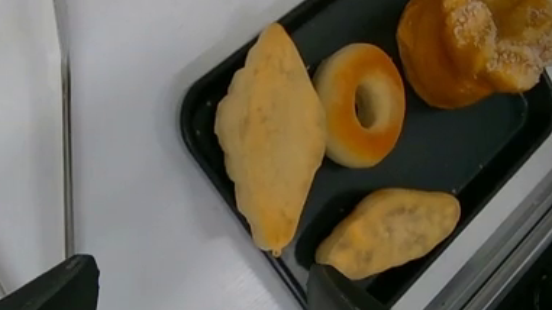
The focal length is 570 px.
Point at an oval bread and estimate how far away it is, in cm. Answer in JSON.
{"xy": [397, 225], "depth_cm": 45.1}
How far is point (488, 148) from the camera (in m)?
0.541
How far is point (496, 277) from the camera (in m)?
0.552
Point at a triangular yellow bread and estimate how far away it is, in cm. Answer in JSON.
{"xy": [271, 115], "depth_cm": 39.4}
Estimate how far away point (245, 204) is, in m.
0.396
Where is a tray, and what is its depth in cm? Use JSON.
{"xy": [468, 151], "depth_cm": 53.0}
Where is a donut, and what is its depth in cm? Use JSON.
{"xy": [358, 83], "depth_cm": 44.2}
